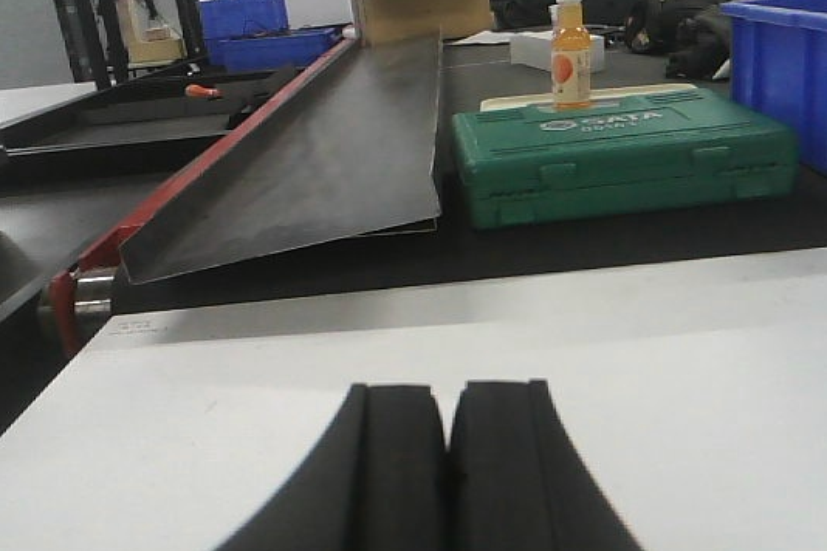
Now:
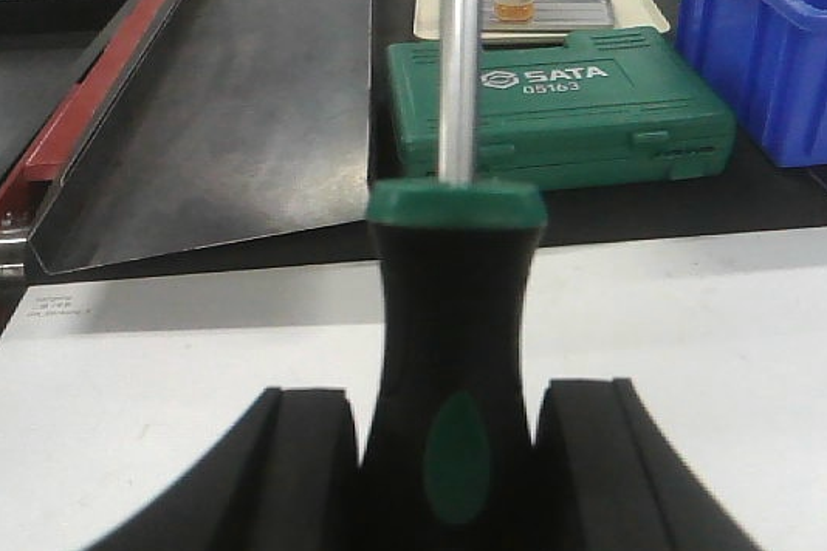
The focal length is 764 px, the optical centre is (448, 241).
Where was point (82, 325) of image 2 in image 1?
[159, 338]
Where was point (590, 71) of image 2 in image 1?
[646, 115]
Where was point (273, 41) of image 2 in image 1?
[349, 137]
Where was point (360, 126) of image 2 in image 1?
[427, 170]
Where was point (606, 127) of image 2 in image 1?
[665, 145]
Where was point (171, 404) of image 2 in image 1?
[239, 387]
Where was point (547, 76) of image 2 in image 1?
[604, 120]
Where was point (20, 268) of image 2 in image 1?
[107, 303]
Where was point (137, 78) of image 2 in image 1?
[225, 162]
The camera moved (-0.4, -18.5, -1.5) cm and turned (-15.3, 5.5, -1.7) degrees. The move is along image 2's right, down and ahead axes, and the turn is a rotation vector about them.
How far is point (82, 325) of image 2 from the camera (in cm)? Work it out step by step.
Same point in image 1: (159, 338)
Lens distortion: small
Without the rotation = (159, 338) rotated by (15.3, -5.5, 1.7) degrees = (70, 122)
Disparity in y = 122 - 325 = -203 px
Pixels from centre = 122 - 241 = -119 px
Depth = (focal length * move down - pixels from centre * move ahead) / disparity = (764 * (-18.5) - (-119) * (-1.5)) / (-203) = (-14134 - 178.5) / (-203) = -14312.5 / (-203) = 70.5 cm
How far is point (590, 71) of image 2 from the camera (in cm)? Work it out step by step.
Same point in image 1: (646, 115)
Lens distortion: small
Without the rotation = (646, 115) rotated by (15.3, -5.5, 1.7) degrees = (589, -99)
Disparity in y = -99 - 71 = -170 px
Pixels from centre = -99 - 241 = -340 px
Depth = (focal length * move down - pixels from centre * move ahead) / disparity = (764 * (-18.5) - (-340) * (-1.5)) / (-170) = (-14134 - 510) / (-170) = -14644 / (-170) = 86.1 cm
